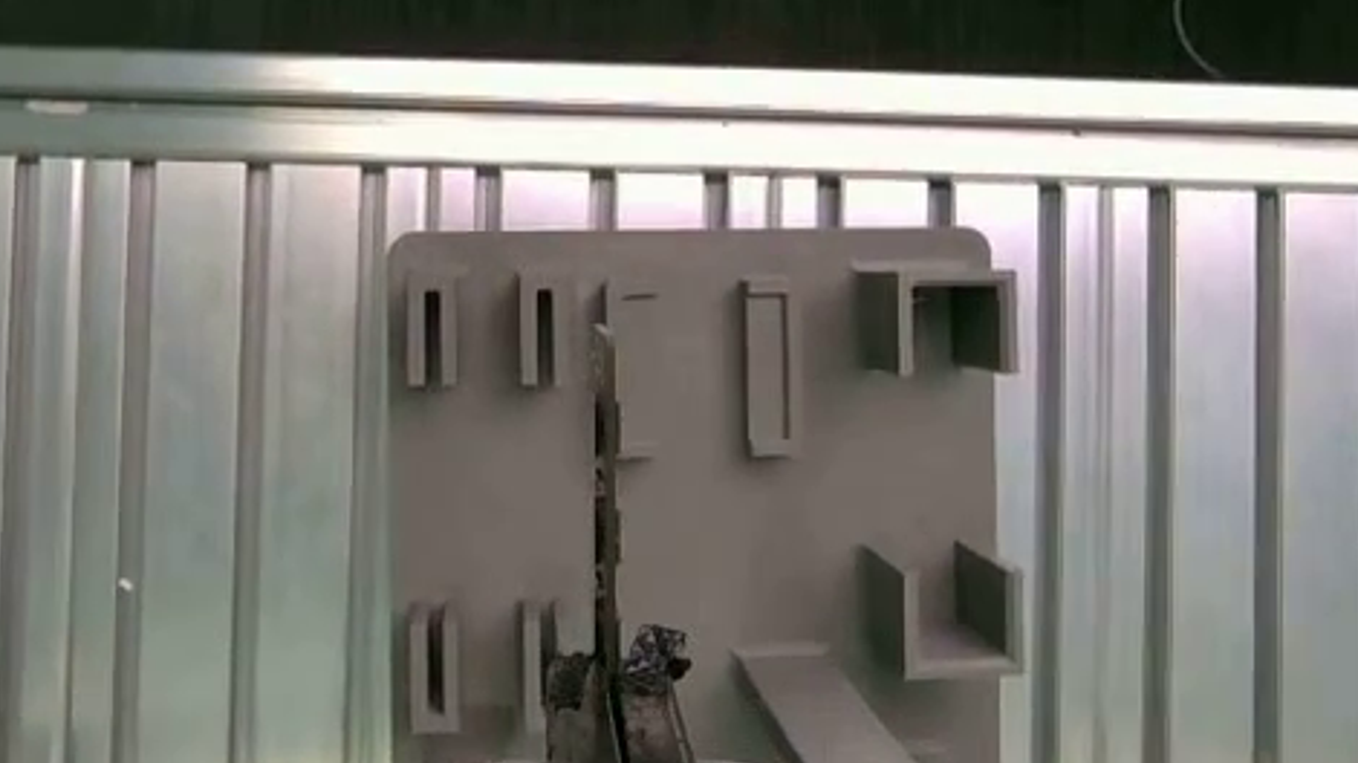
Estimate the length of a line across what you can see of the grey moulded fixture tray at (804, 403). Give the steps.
Physical size ≈ 20.5 cm
Edges: (393, 527), (994, 520)
Apparent size = √((994 − 393)² + (527 − 520)²) = 601 px
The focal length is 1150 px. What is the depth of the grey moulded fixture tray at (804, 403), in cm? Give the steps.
Depth = focal length × physical size ÷ apparent size = 1150 × 20.5 ÷ 601 = 39.2 cm
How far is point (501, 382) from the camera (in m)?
0.387
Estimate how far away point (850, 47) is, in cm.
121.0
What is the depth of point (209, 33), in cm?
119.0
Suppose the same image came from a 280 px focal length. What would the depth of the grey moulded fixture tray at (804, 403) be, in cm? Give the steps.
Depth = focal length × physical size ÷ apparent size = 280 × 20.5 ÷ 601 = 9.6 cm
